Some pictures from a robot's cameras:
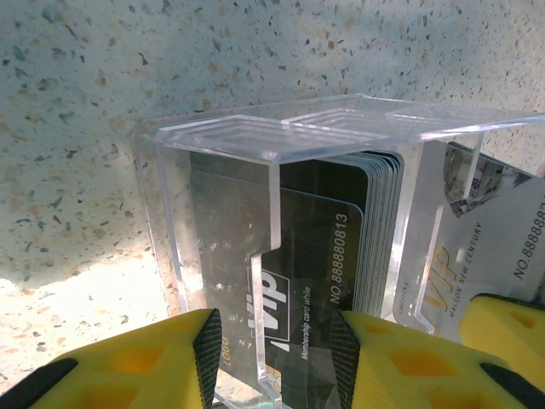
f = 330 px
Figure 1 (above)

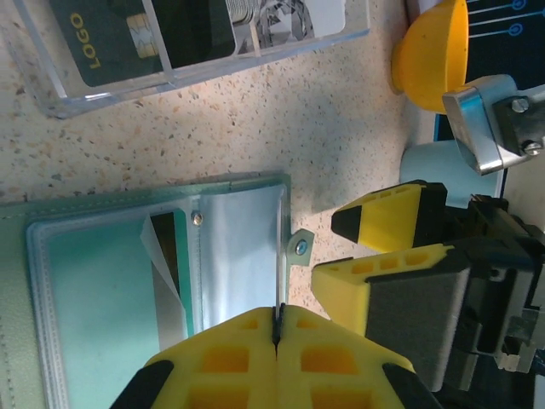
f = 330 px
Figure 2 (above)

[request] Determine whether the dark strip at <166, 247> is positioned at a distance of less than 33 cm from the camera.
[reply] Yes.
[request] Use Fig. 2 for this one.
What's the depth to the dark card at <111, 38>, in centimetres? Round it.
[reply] Roughly 10 cm.
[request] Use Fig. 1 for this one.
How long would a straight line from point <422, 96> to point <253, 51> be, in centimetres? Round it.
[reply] Roughly 10 cm.
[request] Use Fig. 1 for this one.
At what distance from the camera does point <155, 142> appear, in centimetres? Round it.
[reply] Roughly 10 cm.
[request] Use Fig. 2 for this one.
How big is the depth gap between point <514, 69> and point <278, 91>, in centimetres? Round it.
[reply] Roughly 32 cm.
